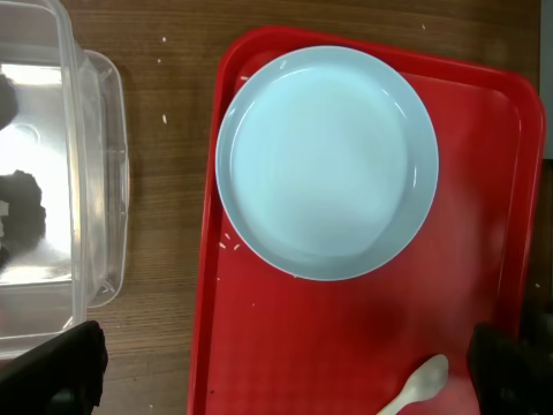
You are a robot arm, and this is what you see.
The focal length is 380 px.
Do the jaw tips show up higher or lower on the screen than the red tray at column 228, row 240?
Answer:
The jaw tips are lower in the shot.
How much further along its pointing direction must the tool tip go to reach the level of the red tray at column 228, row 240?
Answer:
To be level with the red tray at column 228, row 240, the gripper must still advance 7.6 inches.
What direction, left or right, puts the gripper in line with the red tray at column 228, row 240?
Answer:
The side of the gripper that the red tray at column 228, row 240 is on is the left.
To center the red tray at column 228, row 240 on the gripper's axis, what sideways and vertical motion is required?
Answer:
To line the gripper up with the red tray at column 228, row 240 in its own frame, it should move 1.9 inches left and 3.4 inches down.
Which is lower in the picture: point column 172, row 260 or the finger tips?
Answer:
The finger tips are lower in the picture.
